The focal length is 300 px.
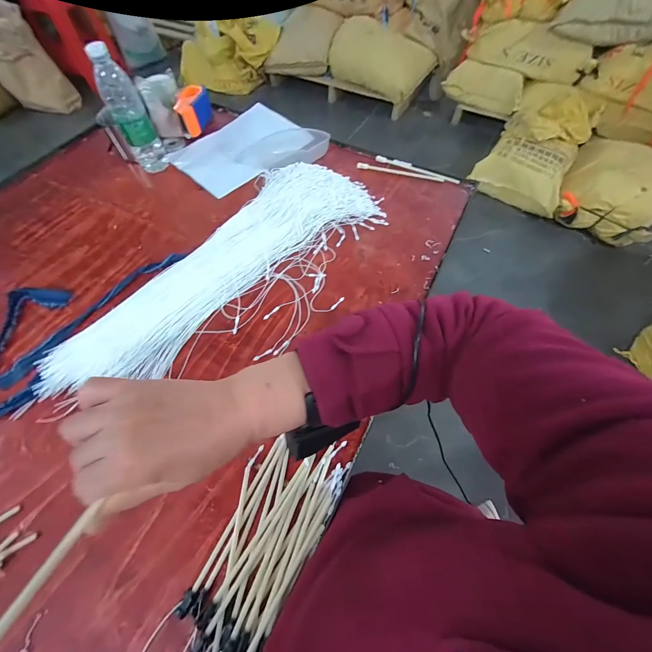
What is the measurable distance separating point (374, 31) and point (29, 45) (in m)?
2.05

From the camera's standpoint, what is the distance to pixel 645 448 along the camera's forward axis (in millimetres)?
135

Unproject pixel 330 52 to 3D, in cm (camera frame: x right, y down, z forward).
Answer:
(3.2, -179.4, 194.4)

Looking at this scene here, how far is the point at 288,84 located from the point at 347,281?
2.43 metres

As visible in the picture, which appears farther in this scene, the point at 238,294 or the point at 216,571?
the point at 238,294

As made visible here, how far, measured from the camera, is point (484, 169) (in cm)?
156.7

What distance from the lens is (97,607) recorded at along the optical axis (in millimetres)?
326

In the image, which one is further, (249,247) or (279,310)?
(249,247)

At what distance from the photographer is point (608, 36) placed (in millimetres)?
1411

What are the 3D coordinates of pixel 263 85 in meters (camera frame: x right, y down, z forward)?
(-0.472, -1.828, 2.256)

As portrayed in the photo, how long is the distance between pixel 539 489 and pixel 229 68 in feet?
9.02

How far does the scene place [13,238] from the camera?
61.6 cm

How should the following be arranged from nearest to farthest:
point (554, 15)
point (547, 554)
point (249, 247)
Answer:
1. point (547, 554)
2. point (249, 247)
3. point (554, 15)

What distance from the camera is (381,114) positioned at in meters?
2.09

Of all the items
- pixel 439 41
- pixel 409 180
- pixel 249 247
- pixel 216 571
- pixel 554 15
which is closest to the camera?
pixel 216 571

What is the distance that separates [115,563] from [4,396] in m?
0.30

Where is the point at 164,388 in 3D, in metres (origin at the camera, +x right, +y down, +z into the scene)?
(-0.118, 0.046, 0.217)

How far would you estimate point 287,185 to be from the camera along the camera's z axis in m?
0.60

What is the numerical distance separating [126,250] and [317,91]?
224.5 centimetres

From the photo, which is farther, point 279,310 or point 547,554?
point 279,310

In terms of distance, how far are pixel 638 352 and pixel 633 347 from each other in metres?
0.04

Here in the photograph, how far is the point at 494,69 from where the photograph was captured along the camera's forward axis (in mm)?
1665

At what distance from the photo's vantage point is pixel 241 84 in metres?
2.08
